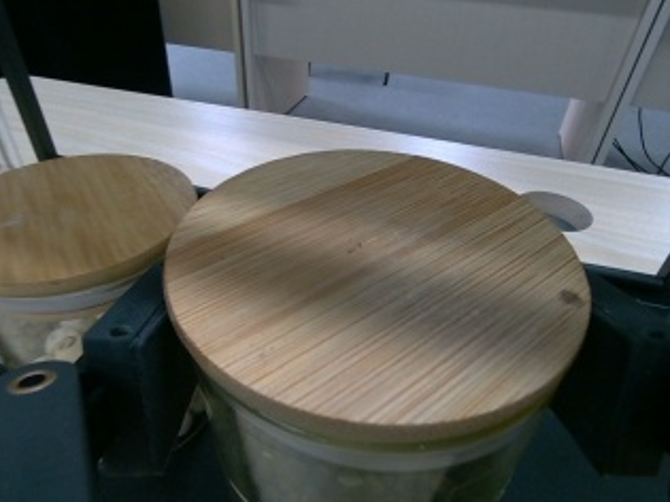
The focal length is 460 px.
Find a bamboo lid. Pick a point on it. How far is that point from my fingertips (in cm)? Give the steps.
Where the fingertips would meet: pixel (357, 273), depth ≈ 11.2 cm
Bamboo lid: pixel (375, 281), depth ≈ 7.9 cm
Ahead = object depth − fingertip depth = 7.9 − 11.2 = -3.3 cm
Right of the fingertips ≈ 0.0 cm
Down from the fingertips ≈ -0.1 cm
Total distance = √(ahead² + right² + down²) = √((-3.3)² + 0.0² + (-0.1)²) = 3.3 cm
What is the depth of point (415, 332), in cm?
7.0
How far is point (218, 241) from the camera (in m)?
0.087
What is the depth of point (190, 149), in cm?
46.2
